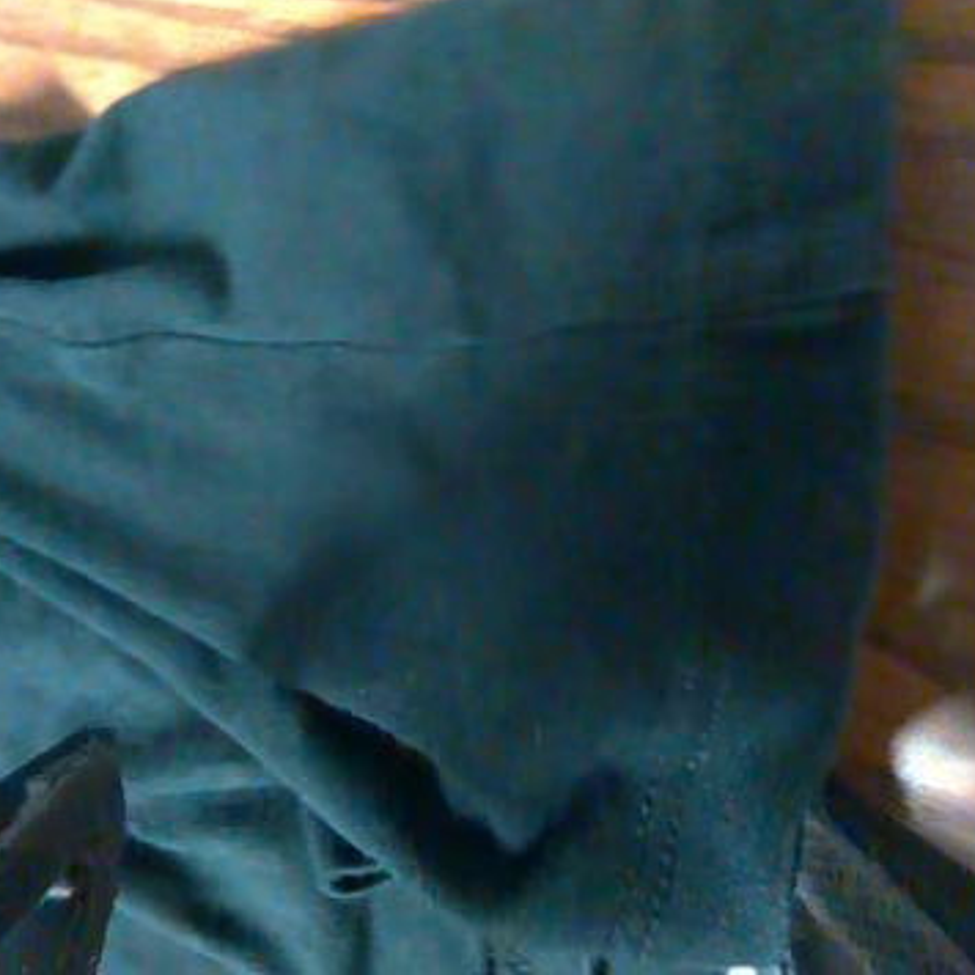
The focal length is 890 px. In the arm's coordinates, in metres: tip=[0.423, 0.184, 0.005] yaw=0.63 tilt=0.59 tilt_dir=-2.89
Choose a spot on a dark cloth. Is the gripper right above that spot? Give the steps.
Dark cloth: at (278, 427)
Going straight down, the gripper lands at: (469, 767)
Error right in the picture ~ -0.032 m
Error up in the picture ~ 0.036 m
Picture right, in the arm's axes = (cos(yaw), sin(yaw)) = (cos(0.63), sin(0.63)) = (0.808, 0.589)
Picture up, in the arm's axes = (-sin(yaw), cos(yaw)) = (-0.589, 0.808)
Move = error right * picture right + error up * picture up = -0.032 * (0.808, 0.589) + 0.036 * (-0.589, 0.808) = (-0.047, 0.010) m
Target = tip + move = (0.423, 0.184) + (-0.047, 0.010) = (0.376, 0.194) m
Distance to move = sqrt((-0.047)**2 + 0.010**2) = 0.048 m
Lined up (within 0.02 m)? 0.048 >= 0.02, so no
